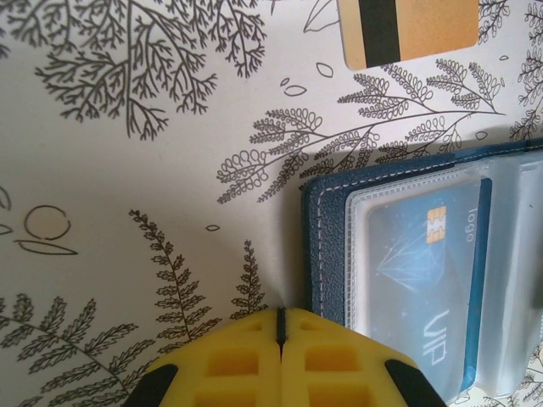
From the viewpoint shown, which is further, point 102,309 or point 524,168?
point 524,168

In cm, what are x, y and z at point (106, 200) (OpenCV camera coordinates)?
(-3.5, -0.1, 6.8)

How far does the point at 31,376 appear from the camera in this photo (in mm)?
69

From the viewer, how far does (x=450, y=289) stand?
4.36 inches

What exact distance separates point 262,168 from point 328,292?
0.037 meters

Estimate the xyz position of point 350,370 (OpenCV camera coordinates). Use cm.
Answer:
(1.6, 3.5, 6.9)

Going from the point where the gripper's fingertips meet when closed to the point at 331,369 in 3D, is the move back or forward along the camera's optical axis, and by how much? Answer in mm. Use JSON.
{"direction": "back", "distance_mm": 22}

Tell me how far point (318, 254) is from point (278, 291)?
18 mm

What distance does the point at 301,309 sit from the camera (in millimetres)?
88

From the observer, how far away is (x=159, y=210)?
7.4cm

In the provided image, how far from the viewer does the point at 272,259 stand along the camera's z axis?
0.089m

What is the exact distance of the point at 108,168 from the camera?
0.067 m

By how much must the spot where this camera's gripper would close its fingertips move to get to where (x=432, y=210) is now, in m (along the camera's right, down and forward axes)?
(0.045, -0.032, 0.005)

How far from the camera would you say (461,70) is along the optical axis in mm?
107

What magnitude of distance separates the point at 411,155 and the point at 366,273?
41 millimetres

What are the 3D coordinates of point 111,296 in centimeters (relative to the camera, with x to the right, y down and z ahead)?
(-3.6, 2.0, 7.3)

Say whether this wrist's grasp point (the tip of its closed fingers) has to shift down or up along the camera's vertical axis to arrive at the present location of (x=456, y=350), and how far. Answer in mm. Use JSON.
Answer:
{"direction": "down", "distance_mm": 20}

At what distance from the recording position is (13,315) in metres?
0.065

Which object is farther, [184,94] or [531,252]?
[531,252]

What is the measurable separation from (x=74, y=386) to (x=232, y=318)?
38 millimetres

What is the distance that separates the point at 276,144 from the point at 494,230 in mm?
86

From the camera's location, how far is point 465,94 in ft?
0.361

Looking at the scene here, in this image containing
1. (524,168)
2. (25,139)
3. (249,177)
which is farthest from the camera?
(524,168)

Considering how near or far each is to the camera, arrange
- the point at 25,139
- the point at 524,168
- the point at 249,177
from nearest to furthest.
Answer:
1. the point at 25,139
2. the point at 249,177
3. the point at 524,168

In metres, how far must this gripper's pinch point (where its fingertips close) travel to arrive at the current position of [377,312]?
0.029

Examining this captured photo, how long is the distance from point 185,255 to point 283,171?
3.2 cm
